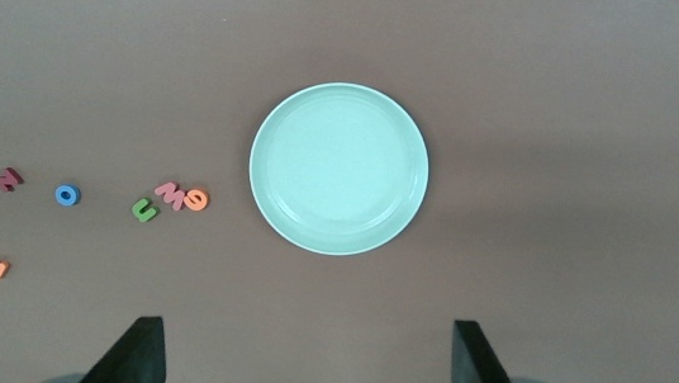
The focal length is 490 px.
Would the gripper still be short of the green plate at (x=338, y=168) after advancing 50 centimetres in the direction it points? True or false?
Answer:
False.
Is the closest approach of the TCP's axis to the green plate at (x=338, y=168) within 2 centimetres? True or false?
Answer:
True.
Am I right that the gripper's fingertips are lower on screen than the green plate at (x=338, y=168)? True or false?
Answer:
True.
